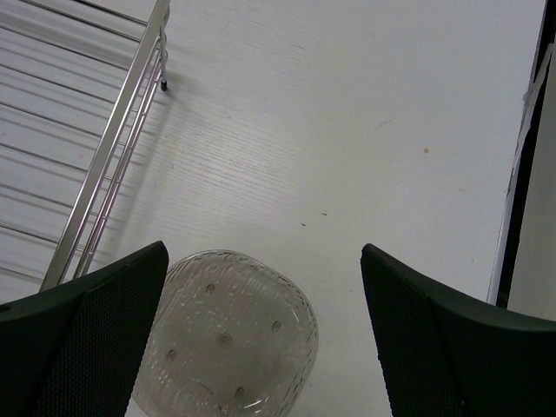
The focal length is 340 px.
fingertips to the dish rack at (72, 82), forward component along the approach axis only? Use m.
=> 0.198m.
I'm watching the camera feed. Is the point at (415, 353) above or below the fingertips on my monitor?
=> In the image, the point at (415, 353) is below the fingertips.
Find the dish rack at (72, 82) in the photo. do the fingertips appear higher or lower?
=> The fingertips are lower in the photo.
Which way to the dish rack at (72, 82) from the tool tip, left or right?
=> The dish rack at (72, 82)? left.
